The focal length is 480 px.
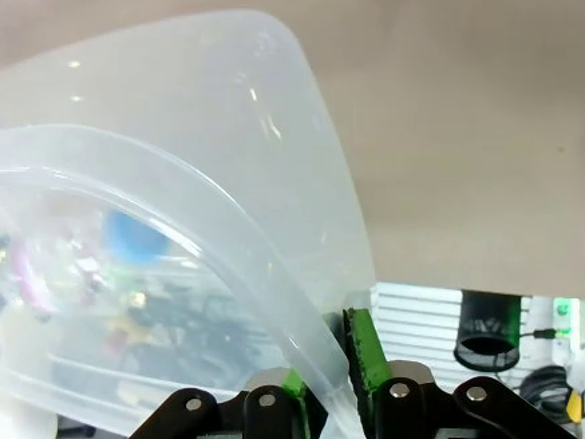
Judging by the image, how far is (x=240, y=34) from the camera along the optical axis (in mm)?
294

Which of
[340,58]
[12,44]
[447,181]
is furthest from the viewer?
[12,44]

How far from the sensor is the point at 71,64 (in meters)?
0.354

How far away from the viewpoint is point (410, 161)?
0.323 m

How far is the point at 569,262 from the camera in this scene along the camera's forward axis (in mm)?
333

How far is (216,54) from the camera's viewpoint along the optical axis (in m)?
0.301

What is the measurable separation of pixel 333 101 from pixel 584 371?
399 millimetres

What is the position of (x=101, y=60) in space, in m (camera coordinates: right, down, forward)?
(-0.148, -0.121, 0.340)

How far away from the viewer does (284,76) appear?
0.979ft

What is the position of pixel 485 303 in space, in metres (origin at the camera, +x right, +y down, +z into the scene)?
(0.231, 0.101, 0.549)

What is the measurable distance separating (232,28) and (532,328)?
0.485 m

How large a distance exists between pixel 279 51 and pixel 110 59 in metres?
0.136

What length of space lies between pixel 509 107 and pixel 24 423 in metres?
0.667

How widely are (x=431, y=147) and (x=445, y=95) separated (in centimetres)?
4.1

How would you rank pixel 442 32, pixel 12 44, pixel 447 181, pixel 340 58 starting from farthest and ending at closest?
pixel 12 44 > pixel 447 181 > pixel 340 58 > pixel 442 32

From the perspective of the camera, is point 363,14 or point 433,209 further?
point 433,209

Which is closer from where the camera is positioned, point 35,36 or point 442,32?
point 442,32

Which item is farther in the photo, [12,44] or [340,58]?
[12,44]

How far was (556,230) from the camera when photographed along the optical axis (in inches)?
12.52

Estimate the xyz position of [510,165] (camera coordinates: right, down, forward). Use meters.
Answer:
(0.143, -0.036, 0.297)

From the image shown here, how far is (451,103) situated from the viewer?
0.929 ft

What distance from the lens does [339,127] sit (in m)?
0.325

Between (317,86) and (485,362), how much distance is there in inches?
16.20
